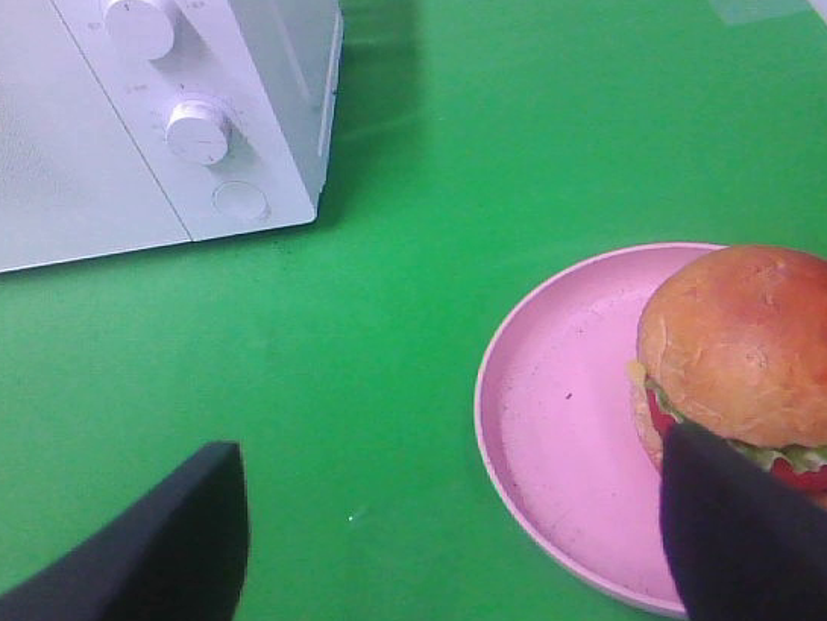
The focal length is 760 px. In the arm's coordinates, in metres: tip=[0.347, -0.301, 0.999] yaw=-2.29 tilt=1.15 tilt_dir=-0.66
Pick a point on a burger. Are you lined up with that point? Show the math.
Burger: pixel (768, 343)
Going straight down, the gripper lands: below the picture
Gap right in the picture ≈ 0.111 m
Gap up in the picture ≈ 0.124 m
Picture right, in the arm's axes = (cos(yaw), sin(yaw)) = (cos(-2.29), sin(-2.29)) = (-0.659, -0.752)
Picture up, in the arm's axes = (-sin(yaw), cos(yaw)) = (0.752, -0.659)
Move = gap right * picture right + gap up * picture up = 0.111 * (-0.659, -0.752) + 0.124 * (0.752, -0.659) = (0.020, -0.165) m
Target = tip + move = (0.347, -0.301) + (0.020, -0.165) = (0.367, -0.466) m
Distance to move = sqrt(0.020^2 + (-0.165)^2) = 0.166 m
Lined up (within 0.02 m)? 0.166 >= 0.02, so no
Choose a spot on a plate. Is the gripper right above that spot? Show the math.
Plate: pixel (556, 419)
Going straight down, the gripper lands: below the picture
Gap right in the picture ≈ 0.036 m
Gap up in the picture ≈ 0.164 m
Picture right, in the arm's axes = (cos(yaw), sin(yaw)) = (cos(-2.29), sin(-2.29)) = (-0.659, -0.752)
Picture up, in the arm's axes = (-sin(yaw), cos(yaw)) = (0.752, -0.659)
Move = gap right * picture right + gap up * picture up = 0.036 * (-0.659, -0.752) + 0.164 * (0.752, -0.659) = (0.100, -0.135) m
Target = tip + move = (0.347, -0.301) + (0.100, -0.135) = (0.447, -0.436) m
Distance to move = sqrt(0.100^2 + (-0.135)^2) = 0.168 m
Lined up (within 0.02 m)? 0.168 >= 0.02, so no
